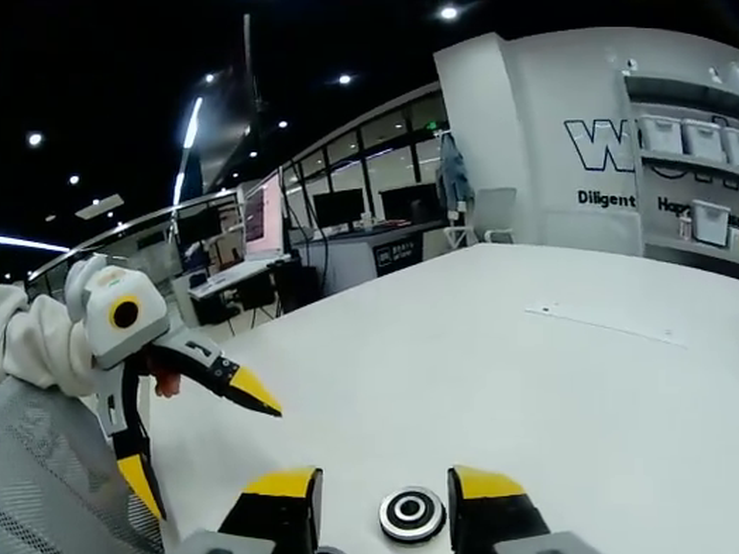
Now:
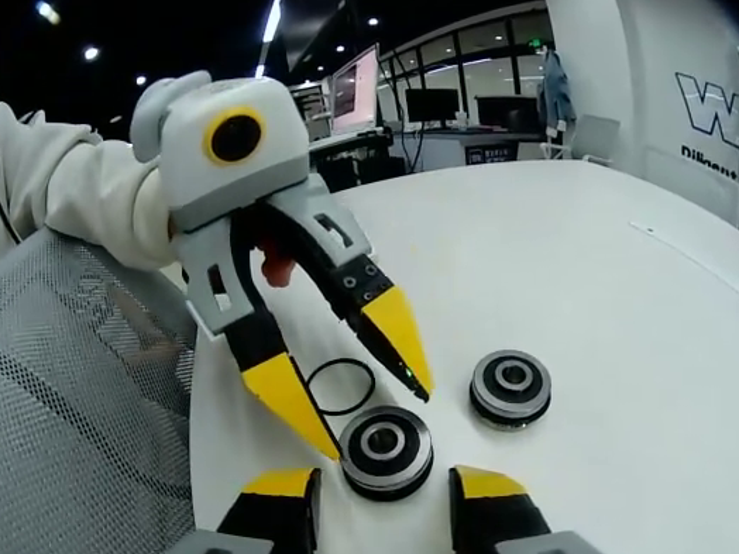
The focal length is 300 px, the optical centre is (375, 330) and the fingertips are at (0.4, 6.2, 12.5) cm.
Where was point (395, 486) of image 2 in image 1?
out of view
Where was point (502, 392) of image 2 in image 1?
[404, 522]
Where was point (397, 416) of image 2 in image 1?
[327, 553]
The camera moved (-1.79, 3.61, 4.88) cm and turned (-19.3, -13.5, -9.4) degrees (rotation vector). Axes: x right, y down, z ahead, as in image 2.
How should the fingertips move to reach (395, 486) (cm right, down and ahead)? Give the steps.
Match in image 1: out of view, so can't triangulate
Estimated depth ~ 10.9 cm
Right of the camera ~ 0.8 cm
Down from the camera ~ 6.3 cm
Offset = (right, down, depth) - fingertips = (0.8, 6.3, 10.9) - (0.4, 6.2, 12.5) = (0.4, 0.1, -1.6) cm
Is that point where the fingertips would close? yes
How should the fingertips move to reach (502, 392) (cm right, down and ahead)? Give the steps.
Match in image 1: (404, 522)
Lens distortion: too large to triangulate
Estimated depth ~ 13.2 cm
Right of the camera ~ 6.1 cm
Down from the camera ~ 3.0 cm
Offset = (right, down, depth) - fingertips = (6.1, 3.0, 13.2) - (0.4, 6.2, 12.5) = (5.7, -3.2, 0.7) cm
Is that point where the fingertips would close? no
